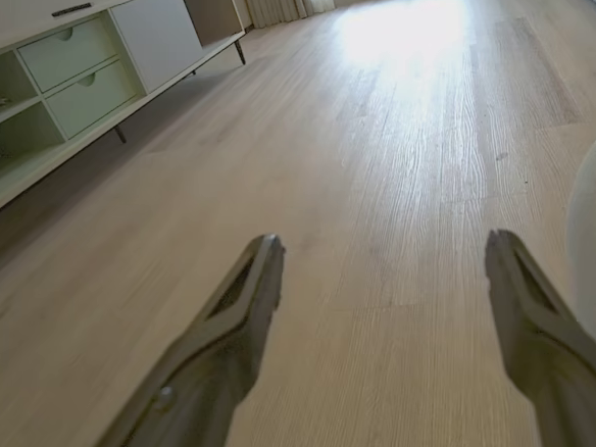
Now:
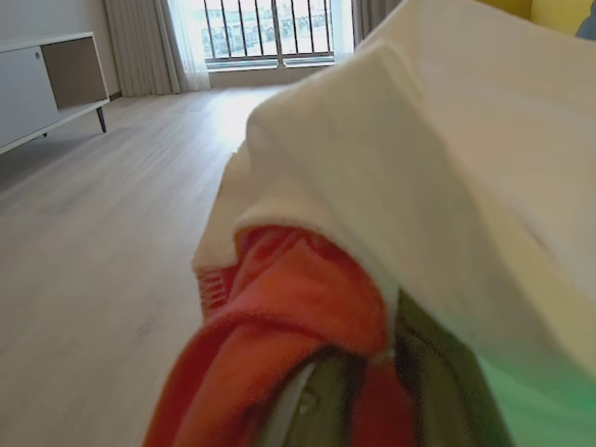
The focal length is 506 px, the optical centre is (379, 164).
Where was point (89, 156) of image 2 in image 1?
[234, 88]
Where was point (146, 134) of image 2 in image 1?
[281, 61]
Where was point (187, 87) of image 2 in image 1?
[312, 10]
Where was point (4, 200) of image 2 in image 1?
[170, 133]
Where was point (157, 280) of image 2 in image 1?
[312, 197]
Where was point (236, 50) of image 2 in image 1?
out of view
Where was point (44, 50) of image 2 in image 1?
out of view
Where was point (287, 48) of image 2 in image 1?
out of view
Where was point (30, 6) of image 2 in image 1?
out of view
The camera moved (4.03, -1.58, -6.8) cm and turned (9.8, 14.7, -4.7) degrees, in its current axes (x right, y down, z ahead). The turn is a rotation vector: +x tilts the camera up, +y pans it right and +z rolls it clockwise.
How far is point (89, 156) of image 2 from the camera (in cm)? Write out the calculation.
In image 1: (234, 88)
Lens distortion: small
With the camera's turn undone = (234, 88) rotated by (-9.8, -14.7, 4.7) degrees = (86, 153)
Disparity in x = 86 - 89 = -3 px, too small to triangulate
Depth ≈ 208.1 cm
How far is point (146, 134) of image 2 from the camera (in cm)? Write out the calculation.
In image 1: (281, 61)
Lens distortion: small
With the camera's turn undone = (281, 61) rotated by (-9.8, -14.7, 4.7) degrees = (146, 131)
Disparity in y = 131 - 134 = -3 px, too small to triangulate
Depth ≈ 238.4 cm
